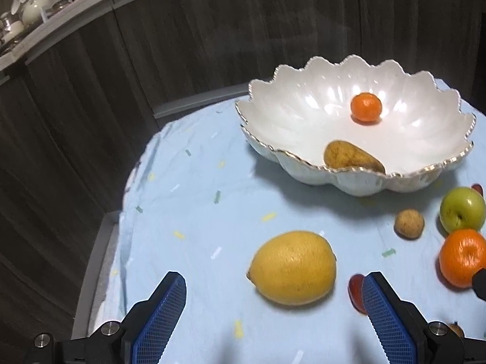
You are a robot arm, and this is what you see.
**Judging by true size rather than image size, which is smaller: the yellow lemon or the small brown fruit at [409, 223]?**
the small brown fruit

**versus the yellow lemon, is the small mandarin farther or closer in camera depth?**
farther

**To reach the brown pear, which way would the green apple need to slide across the image, right or left?**
left

**Could you check if the green apple is to the left or right of the small mandarin in this image?**
right

**To end up at the yellow lemon, should the green apple be nudged left or right?**
left

